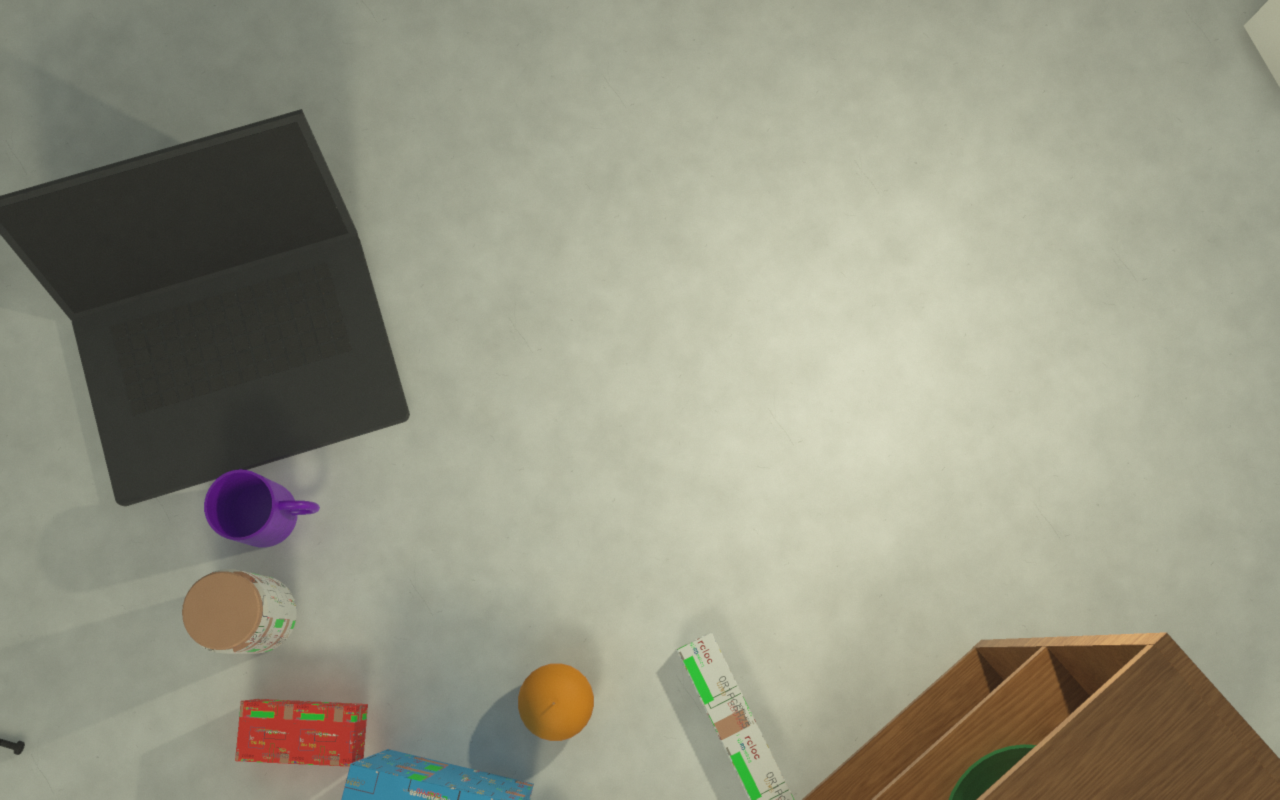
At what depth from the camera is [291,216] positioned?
159.7 centimetres

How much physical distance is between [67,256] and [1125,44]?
4.207ft

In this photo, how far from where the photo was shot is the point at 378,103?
1.70 meters

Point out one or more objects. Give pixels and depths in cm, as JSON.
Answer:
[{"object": "jar", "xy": [238, 612], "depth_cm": 143.7}, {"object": "laptop", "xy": [212, 304], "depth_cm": 164.0}]

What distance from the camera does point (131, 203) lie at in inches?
59.41

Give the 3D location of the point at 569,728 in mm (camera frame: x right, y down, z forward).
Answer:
(-76, 356, 1504)

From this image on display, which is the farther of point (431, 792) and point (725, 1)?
point (725, 1)

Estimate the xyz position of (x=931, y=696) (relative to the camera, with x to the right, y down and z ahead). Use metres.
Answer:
(0.328, 0.334, 1.564)

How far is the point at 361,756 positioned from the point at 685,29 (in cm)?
94.7

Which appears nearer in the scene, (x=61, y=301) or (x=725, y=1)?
(x=61, y=301)

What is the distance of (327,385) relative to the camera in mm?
1625

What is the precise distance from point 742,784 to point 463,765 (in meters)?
0.31

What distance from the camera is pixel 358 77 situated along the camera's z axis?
1706 millimetres

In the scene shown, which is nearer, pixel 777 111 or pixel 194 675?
pixel 194 675

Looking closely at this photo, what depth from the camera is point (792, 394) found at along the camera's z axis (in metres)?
1.64

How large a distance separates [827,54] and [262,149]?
69.3 centimetres

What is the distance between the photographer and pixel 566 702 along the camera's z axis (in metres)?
1.50

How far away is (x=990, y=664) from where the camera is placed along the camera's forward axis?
5.151 ft
